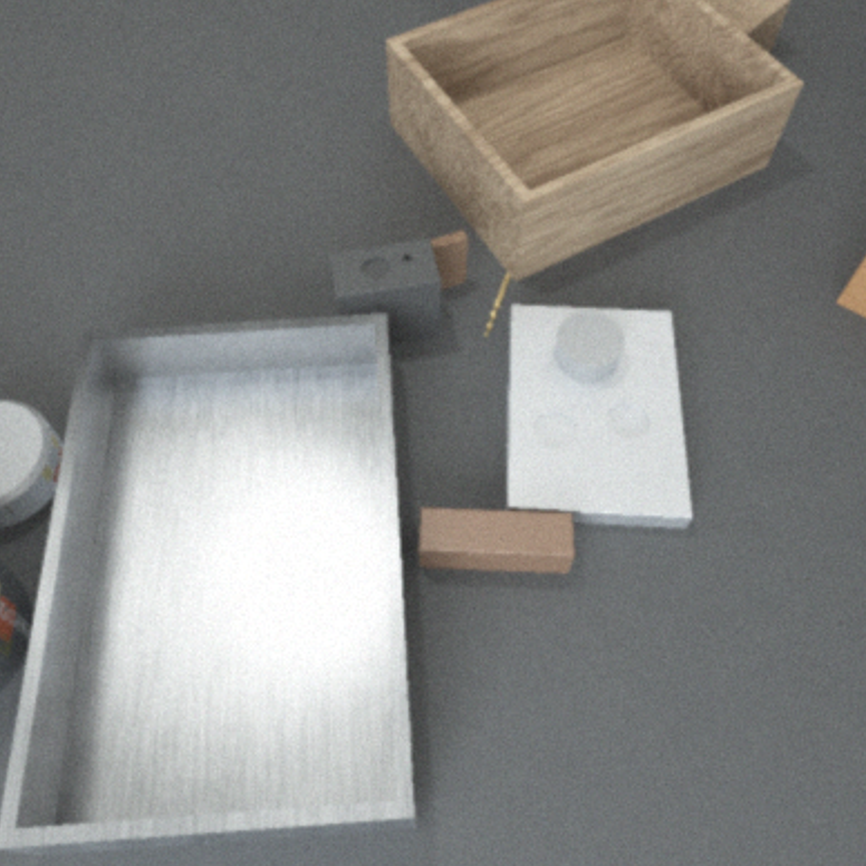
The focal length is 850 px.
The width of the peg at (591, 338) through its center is 1.9 inches.
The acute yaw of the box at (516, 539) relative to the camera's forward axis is 87 deg.
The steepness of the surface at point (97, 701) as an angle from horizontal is 0 deg.
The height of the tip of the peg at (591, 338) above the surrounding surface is 0.8 inches.
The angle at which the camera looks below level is 61 deg.
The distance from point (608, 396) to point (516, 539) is 5.2 inches.
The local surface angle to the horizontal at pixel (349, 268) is 1 deg.
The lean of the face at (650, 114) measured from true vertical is 90 deg.
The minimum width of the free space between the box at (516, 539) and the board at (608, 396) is 0.3 inches.
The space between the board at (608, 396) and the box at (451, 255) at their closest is 1.9 inches.
